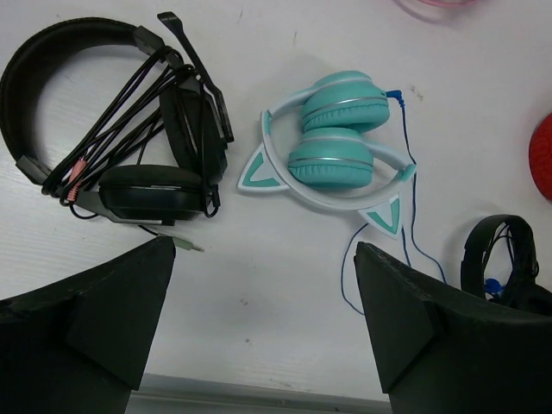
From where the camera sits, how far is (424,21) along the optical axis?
0.44 metres

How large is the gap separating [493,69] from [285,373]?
19.68 inches

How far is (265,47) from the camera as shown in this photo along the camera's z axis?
368 mm

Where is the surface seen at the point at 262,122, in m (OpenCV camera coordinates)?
(-0.013, -0.085, 0.329)

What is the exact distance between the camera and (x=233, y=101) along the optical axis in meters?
0.35

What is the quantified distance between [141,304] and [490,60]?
1.855 ft

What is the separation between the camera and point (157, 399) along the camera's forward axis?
0.32 metres

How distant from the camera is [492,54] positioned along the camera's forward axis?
483mm

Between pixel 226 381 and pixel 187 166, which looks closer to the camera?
pixel 187 166

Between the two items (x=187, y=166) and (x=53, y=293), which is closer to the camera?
(x=53, y=293)

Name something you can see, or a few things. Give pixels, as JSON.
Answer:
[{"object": "black headset", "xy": [129, 112]}]

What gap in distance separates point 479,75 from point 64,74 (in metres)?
0.51

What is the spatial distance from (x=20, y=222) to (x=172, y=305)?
0.491ft

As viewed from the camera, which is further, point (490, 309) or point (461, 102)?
point (461, 102)

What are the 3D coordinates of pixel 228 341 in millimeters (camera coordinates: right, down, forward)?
(-48, 134, 344)

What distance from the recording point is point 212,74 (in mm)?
348

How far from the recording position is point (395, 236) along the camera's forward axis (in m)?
0.34

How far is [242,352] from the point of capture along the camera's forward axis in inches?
13.71
